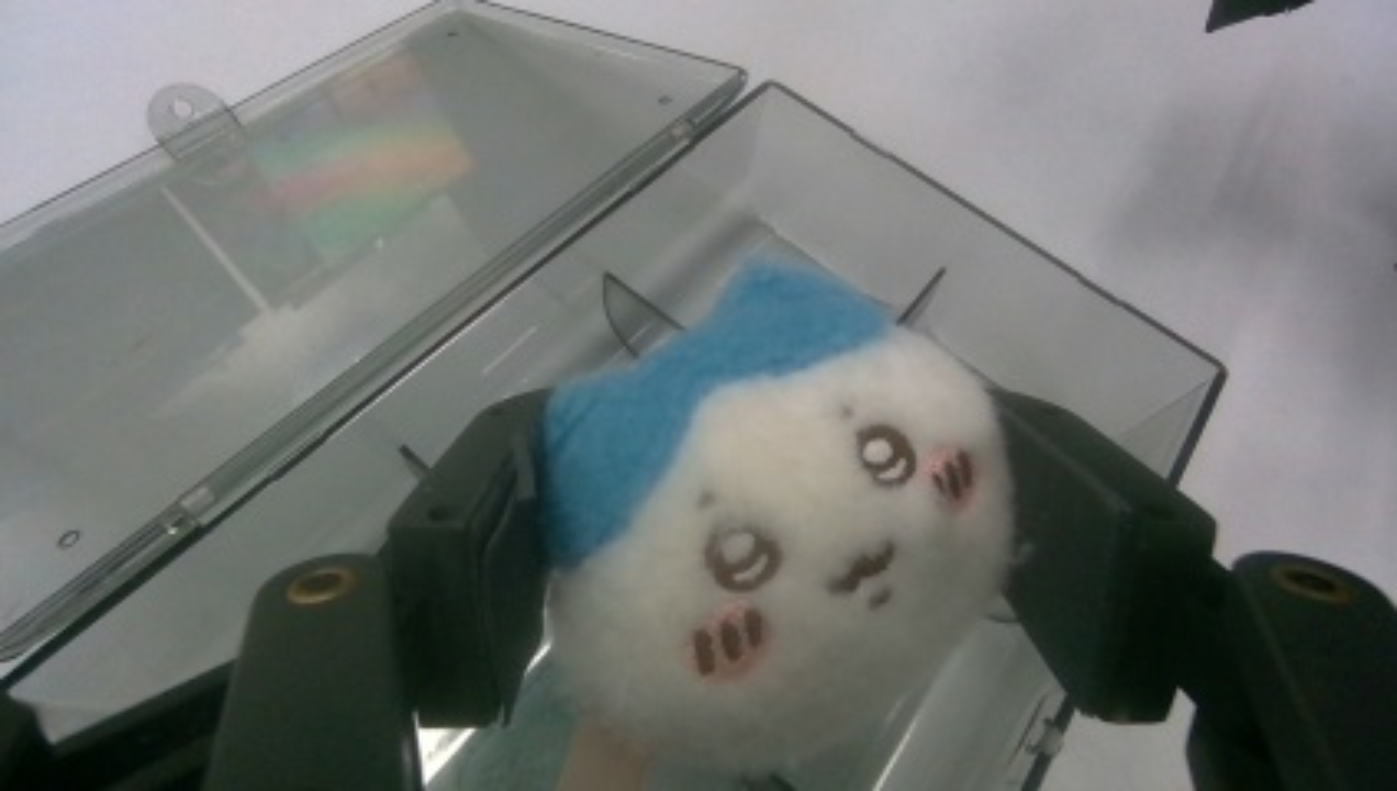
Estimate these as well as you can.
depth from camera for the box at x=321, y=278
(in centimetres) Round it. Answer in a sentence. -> Looking through the camera, the box at x=321, y=278 is about 18 cm away.
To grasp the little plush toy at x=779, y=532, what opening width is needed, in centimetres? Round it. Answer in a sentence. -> In reality, the little plush toy at x=779, y=532 is 6 cm wide.
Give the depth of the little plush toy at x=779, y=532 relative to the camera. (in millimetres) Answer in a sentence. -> The little plush toy at x=779, y=532 sits 69 mm from the camera.
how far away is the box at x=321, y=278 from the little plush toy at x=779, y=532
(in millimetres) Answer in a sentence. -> As the crow flies, the little plush toy at x=779, y=532 to the box at x=321, y=278 is 162 mm.
